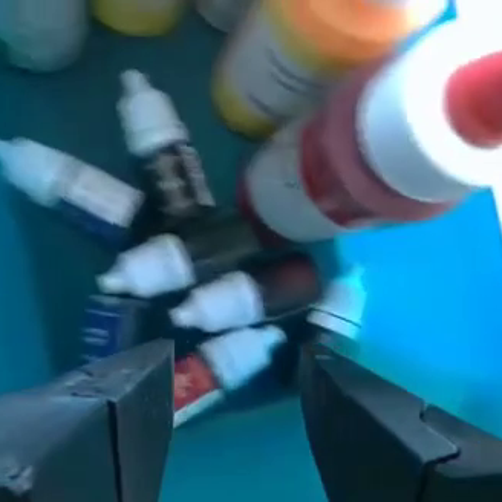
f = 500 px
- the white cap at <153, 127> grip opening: 1.6 cm
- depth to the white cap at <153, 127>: 14.7 cm
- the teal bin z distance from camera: 15.9 cm
